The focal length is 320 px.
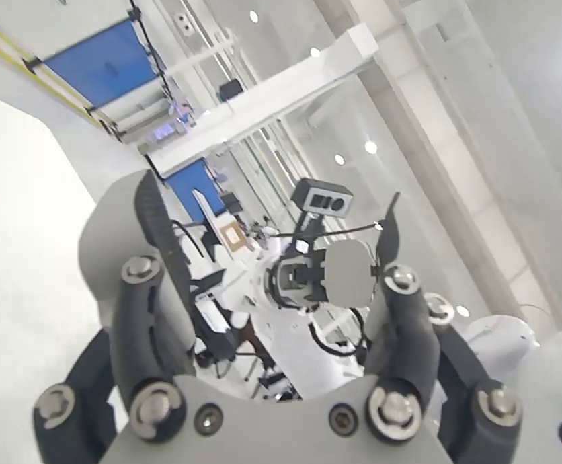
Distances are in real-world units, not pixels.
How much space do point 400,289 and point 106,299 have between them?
0.267ft

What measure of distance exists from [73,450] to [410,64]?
473.9 centimetres

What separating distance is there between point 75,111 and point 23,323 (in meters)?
4.180

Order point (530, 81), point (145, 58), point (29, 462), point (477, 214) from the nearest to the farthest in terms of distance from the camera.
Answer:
point (29, 462) < point (530, 81) < point (145, 58) < point (477, 214)

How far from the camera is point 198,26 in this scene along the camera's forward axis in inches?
194.00

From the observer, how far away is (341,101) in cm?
517.9

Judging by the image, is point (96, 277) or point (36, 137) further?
point (36, 137)

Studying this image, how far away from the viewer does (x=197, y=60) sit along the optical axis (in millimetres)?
5083

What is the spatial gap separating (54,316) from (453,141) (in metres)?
4.664

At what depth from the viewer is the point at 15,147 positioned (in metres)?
0.488

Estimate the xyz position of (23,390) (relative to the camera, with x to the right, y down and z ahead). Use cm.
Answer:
(-22.9, 14.2, 28.5)

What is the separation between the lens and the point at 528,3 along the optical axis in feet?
9.188

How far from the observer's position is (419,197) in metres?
4.960

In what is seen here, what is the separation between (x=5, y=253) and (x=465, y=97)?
15.581 feet

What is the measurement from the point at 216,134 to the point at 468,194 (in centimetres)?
356.3

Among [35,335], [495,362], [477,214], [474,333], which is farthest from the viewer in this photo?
[477,214]

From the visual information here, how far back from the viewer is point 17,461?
0.799ft

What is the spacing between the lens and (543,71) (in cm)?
303.2

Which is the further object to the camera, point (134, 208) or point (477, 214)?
point (477, 214)

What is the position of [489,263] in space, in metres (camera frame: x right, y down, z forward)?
(2.919, 0.443, 4.573)

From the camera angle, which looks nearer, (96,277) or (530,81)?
(96,277)

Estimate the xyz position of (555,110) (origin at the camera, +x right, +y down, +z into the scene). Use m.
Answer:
(2.865, -1.245, 3.137)

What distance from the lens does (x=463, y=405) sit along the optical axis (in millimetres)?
78
